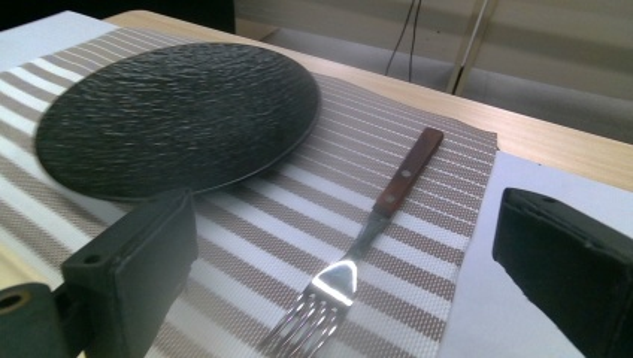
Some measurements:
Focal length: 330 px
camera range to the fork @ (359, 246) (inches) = 7.3
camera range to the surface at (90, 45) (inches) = 14.5
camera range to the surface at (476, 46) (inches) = 47.8
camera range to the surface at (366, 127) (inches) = 10.5
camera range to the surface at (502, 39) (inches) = 45.8
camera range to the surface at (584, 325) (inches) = 2.5
